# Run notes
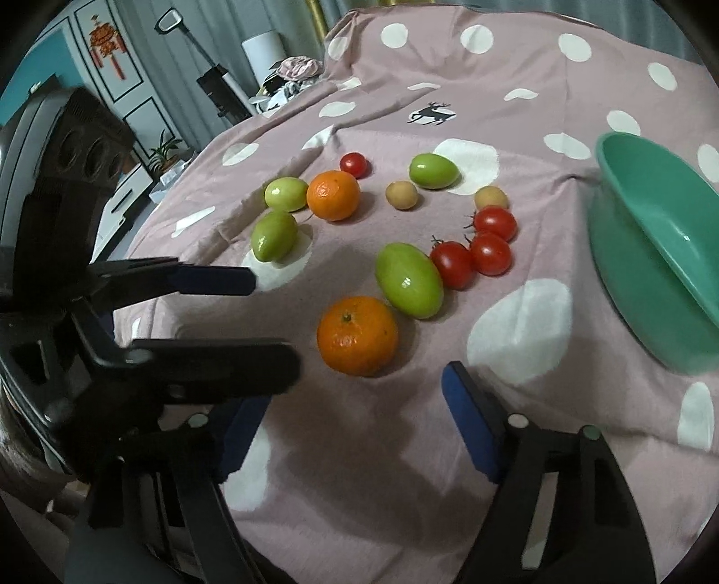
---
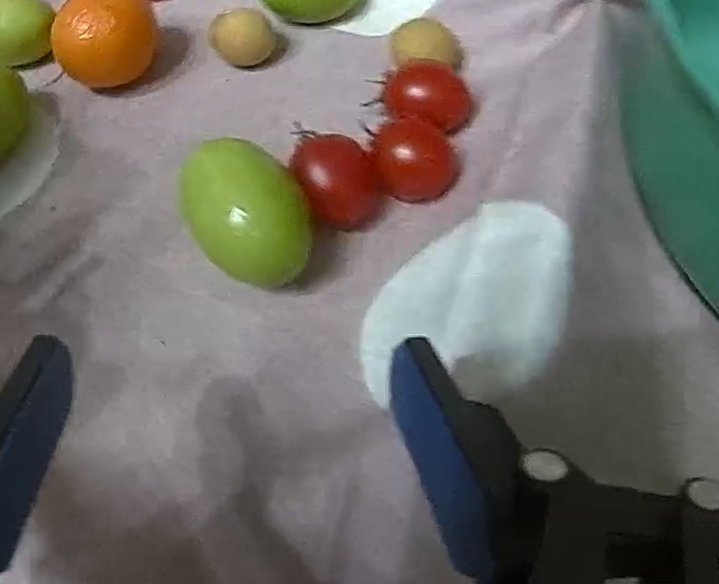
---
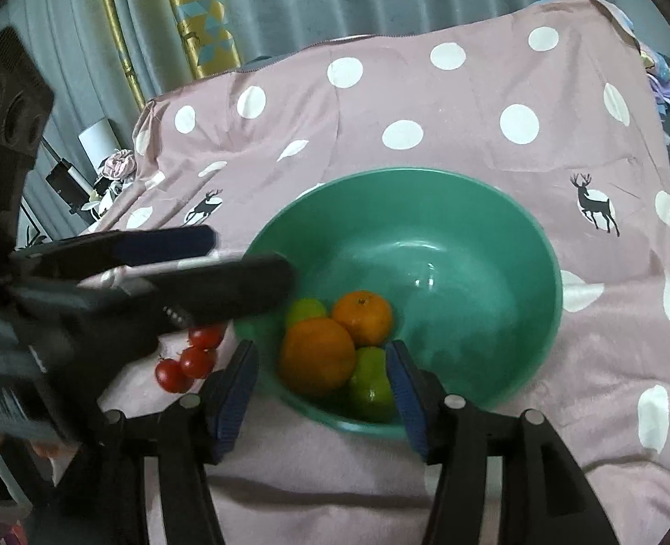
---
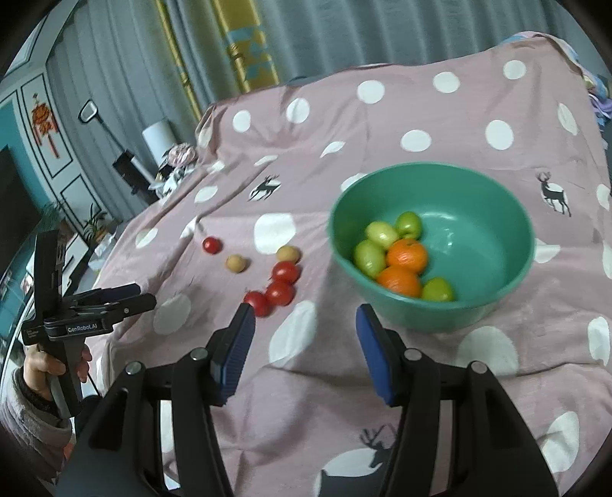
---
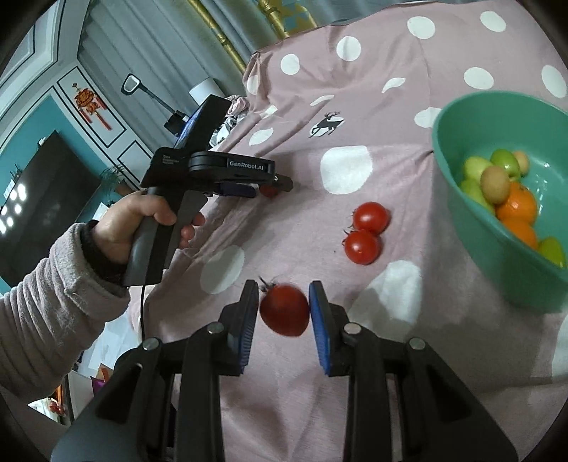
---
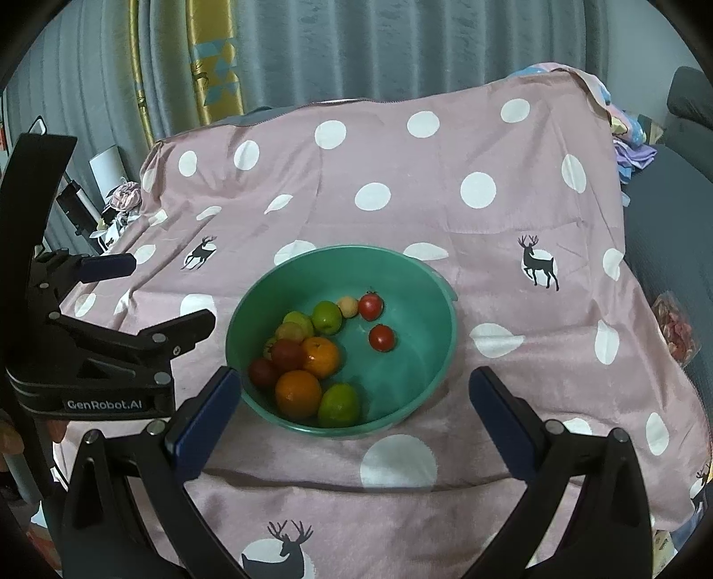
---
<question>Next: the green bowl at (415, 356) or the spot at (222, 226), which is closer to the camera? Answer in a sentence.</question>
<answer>In the comparison between the green bowl at (415, 356) and the spot at (222, 226), the closer to the camera is the green bowl at (415, 356).</answer>
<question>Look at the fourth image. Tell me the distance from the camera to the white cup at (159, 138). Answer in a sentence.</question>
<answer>The white cup at (159, 138) appears at a camera distance of 99.8 cm.</answer>
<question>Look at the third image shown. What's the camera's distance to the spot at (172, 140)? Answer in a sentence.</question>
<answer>Looking through the camera, the spot at (172, 140) is about 56.6 cm away.</answer>
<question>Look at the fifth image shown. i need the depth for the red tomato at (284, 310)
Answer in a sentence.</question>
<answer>From where the picture was taken, the red tomato at (284, 310) is about 10.8 cm away.</answer>
